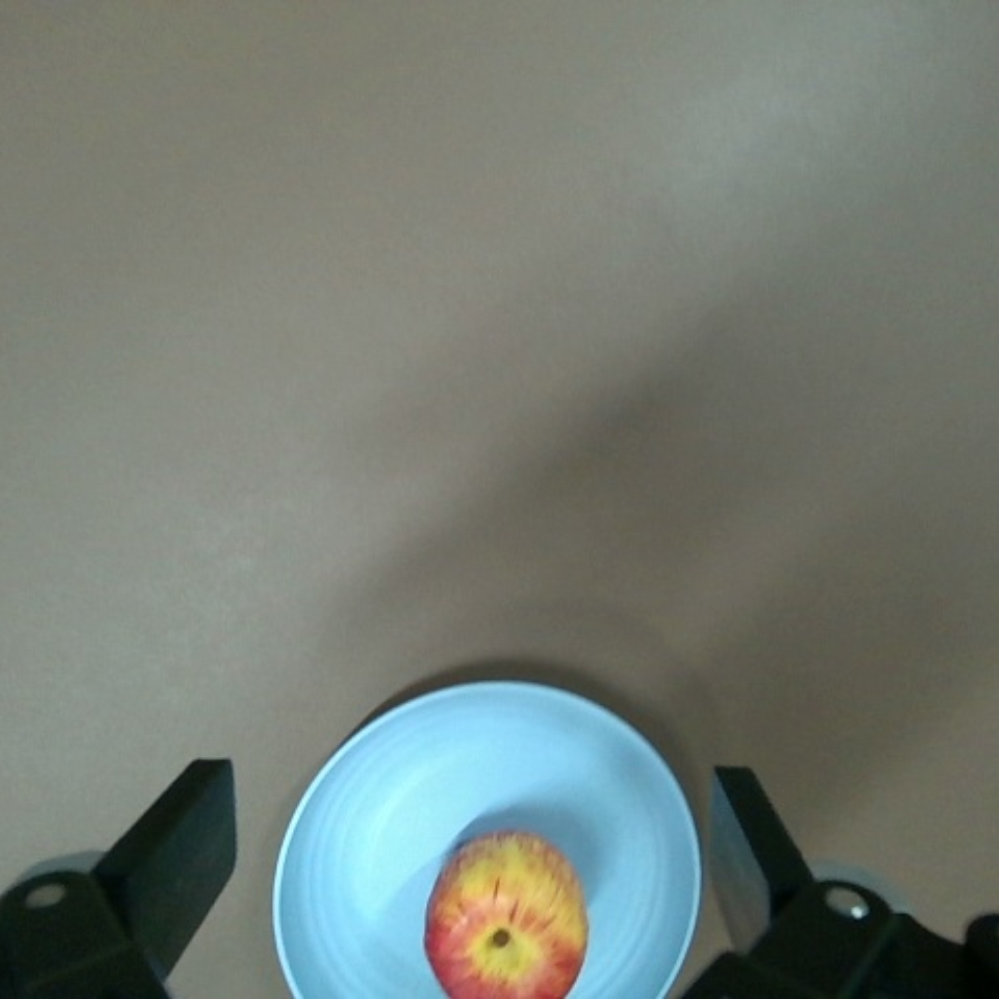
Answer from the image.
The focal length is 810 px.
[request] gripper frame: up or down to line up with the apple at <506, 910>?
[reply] down
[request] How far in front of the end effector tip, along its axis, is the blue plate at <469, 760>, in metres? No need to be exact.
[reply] 0.22 metres
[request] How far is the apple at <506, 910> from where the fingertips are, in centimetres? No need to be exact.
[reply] 20 centimetres
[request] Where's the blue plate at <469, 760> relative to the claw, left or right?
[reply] left
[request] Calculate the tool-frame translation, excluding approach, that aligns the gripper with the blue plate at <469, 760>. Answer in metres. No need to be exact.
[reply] left 0.02 metres; down 0.08 metres
